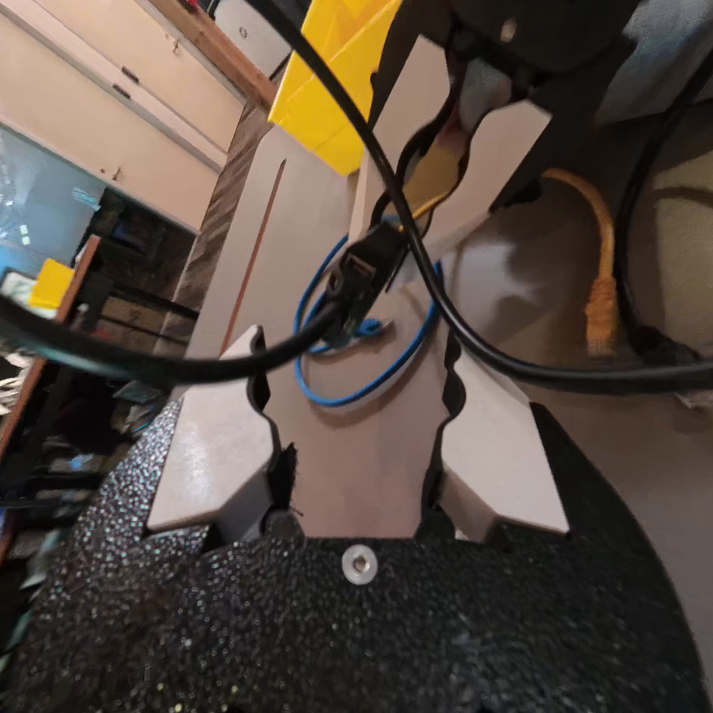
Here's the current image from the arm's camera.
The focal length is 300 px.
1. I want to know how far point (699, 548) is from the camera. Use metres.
0.115 metres
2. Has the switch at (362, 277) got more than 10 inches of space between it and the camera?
No
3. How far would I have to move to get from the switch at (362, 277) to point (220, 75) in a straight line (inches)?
223.4 inches
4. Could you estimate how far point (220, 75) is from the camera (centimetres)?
399.6 centimetres
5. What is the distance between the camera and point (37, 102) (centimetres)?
275.7 centimetres
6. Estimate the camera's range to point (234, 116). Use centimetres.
413.4 centimetres
